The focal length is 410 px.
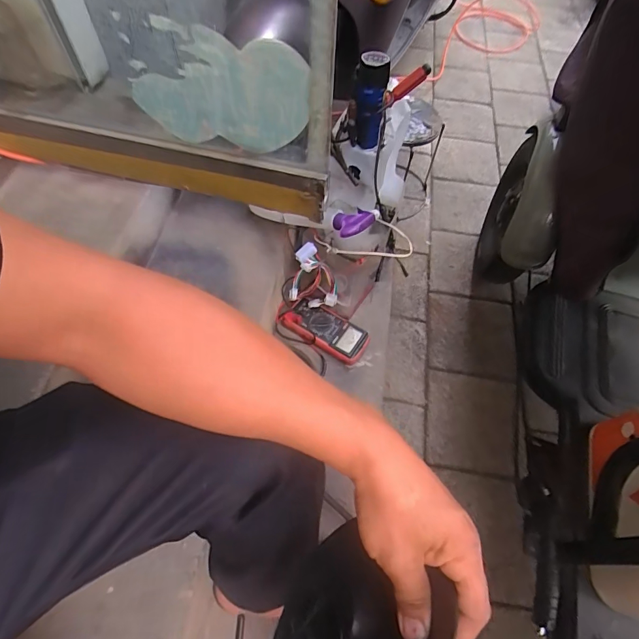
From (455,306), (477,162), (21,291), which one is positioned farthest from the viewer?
(477,162)

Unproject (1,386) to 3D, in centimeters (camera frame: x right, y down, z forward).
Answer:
(-48.4, 10.2, 61.8)

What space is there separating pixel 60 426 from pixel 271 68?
1.484 feet

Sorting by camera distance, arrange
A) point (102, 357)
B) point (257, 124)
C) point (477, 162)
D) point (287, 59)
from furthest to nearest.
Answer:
point (477, 162) → point (257, 124) → point (287, 59) → point (102, 357)

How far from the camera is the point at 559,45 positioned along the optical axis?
79.14 inches

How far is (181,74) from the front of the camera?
0.536 meters

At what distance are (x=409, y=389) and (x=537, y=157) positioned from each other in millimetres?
620

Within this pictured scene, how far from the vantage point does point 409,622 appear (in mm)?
300

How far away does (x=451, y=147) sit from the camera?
4.964 ft

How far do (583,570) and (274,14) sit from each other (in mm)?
1324

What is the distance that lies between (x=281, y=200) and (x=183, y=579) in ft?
1.890

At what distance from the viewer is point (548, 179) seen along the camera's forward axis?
880mm

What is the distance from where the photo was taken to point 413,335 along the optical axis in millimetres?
1115

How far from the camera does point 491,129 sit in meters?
1.593

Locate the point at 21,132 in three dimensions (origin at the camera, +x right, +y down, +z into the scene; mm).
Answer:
(-488, -306, 665)

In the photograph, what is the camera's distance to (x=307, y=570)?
0.418m

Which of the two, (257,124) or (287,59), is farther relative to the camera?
(257,124)

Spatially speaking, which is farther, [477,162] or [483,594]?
[477,162]

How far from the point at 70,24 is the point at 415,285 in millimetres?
996

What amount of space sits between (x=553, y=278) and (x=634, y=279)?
14.2 centimetres

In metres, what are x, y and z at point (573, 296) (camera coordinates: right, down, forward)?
(0.538, -0.048, 0.857)

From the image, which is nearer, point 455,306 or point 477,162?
point 455,306

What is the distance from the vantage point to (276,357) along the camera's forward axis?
29.0 centimetres
